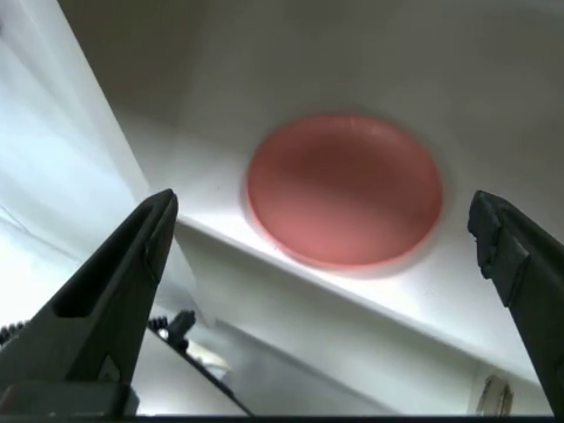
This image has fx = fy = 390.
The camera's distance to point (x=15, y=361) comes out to 6.4 centimetres.
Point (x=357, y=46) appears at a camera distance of 40.8 centimetres.
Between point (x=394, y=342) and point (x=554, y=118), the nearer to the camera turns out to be point (x=554, y=118).
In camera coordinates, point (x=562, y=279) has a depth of 7.8 centimetres.
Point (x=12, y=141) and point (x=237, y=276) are 32.5 centimetres apart.
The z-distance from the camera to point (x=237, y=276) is 57.5 centimetres.
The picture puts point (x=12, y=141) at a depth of 35.4 centimetres.
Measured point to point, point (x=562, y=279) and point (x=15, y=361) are 10.4 centimetres apart.
